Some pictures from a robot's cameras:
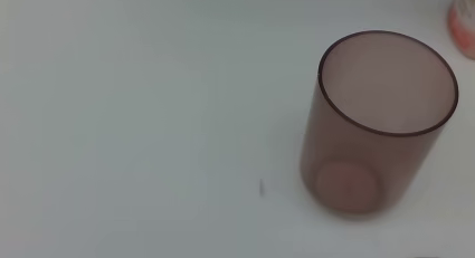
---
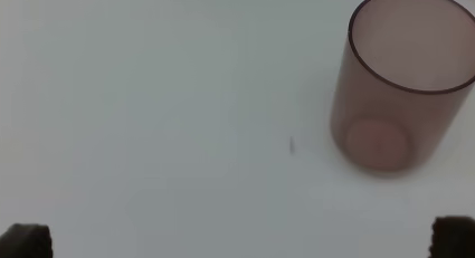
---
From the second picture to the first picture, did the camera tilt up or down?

up

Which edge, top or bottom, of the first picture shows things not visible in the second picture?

top

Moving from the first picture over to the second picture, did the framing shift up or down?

down

